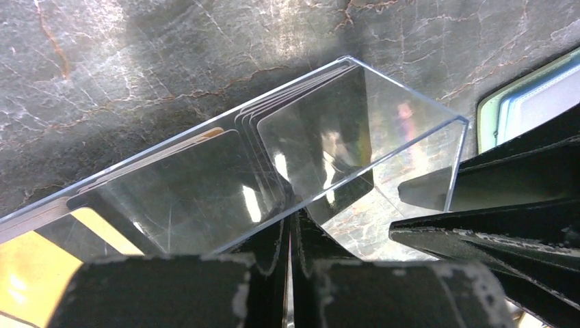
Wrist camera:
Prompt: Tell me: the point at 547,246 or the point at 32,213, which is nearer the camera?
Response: The point at 547,246

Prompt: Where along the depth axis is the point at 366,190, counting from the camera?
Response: About 0.206m

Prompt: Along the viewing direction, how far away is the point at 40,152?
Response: About 0.120m

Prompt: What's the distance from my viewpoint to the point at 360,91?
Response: About 0.144m

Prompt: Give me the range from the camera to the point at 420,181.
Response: About 0.150m

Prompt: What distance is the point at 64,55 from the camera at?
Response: About 0.101m

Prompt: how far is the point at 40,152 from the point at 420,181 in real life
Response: About 0.171m

